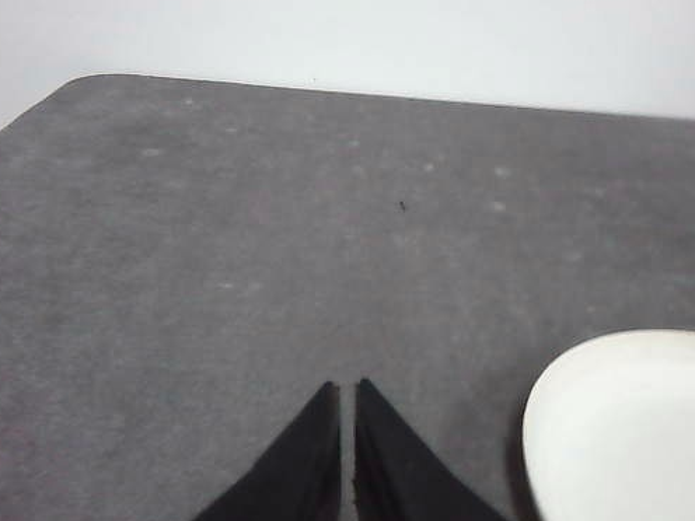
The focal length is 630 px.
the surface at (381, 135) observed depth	24.3 in.
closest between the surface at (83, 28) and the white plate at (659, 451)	The white plate at (659, 451).
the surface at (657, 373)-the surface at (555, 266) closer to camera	The surface at (657, 373).
